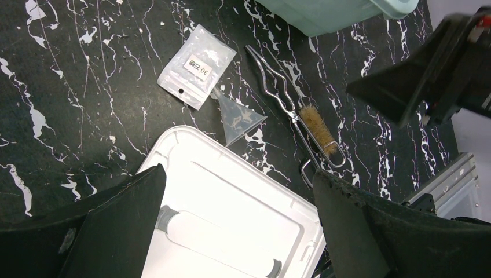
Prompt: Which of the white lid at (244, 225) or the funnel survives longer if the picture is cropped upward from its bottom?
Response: the funnel

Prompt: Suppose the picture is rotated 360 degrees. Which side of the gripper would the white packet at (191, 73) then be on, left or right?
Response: left

